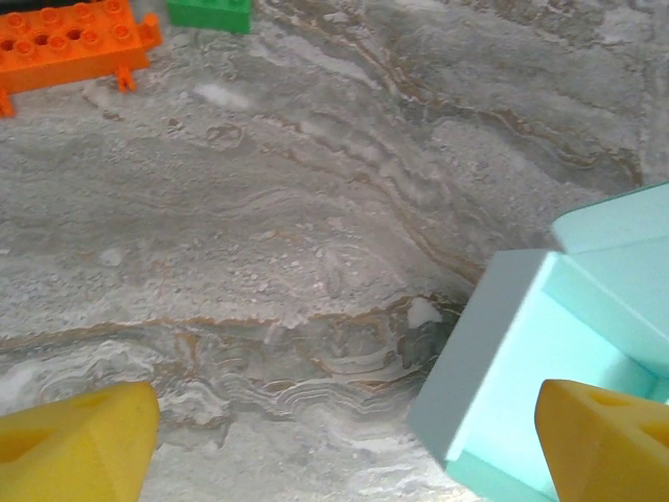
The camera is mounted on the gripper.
The separation between the fingertips and the green brick @ <210, 15> measures 9.7 inches.
From the end effector fingertips to the orange brick @ <82, 41> it is 9.4 inches.
